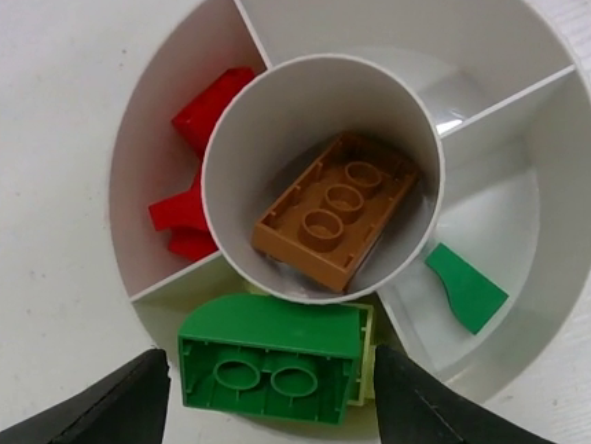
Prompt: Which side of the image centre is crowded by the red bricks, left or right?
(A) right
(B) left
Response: B

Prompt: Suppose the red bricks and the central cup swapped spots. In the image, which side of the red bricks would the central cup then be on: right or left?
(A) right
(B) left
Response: B

